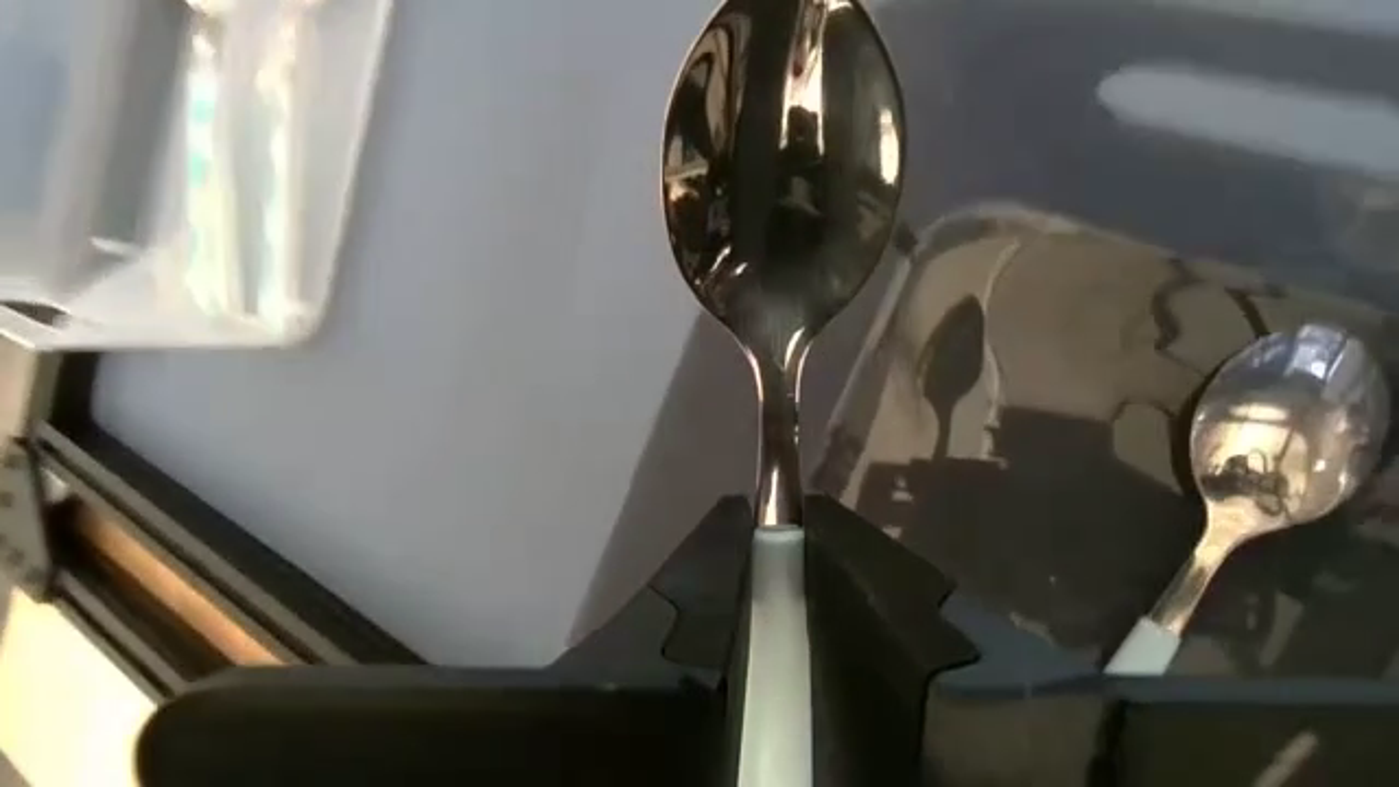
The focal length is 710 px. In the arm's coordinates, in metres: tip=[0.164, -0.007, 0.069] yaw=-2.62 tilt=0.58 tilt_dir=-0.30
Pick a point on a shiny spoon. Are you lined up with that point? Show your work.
Shiny spoon: pixel (1290, 425)
Going straight down, the gripper lands at: (865, 494)
Offset right in the image ≈ 0.084 m
Offset up in the image ≈ 0.016 m
Image right, in the arm's axes = (cos(yaw), sin(yaw)) = (cos(-2.62), sin(-2.62)) = (-0.867, -0.498)
Image up, in the arm's axes = (-sin(yaw), cos(yaw)) = (0.498, -0.867)
Move = offset right × image right + offset up × image up = 0.084 × (-0.867, -0.498) + 0.016 × (0.498, -0.867) = (-0.065, -0.056) m
New position = tip + move = (0.164, -0.007) + (-0.065, -0.056) = (0.099, -0.063) m
Distance to move = √((-0.065)² + (-0.056)²) = 0.086 m
Lined up (within 0.02 m)? 0.086 ≥ 0.02, so no
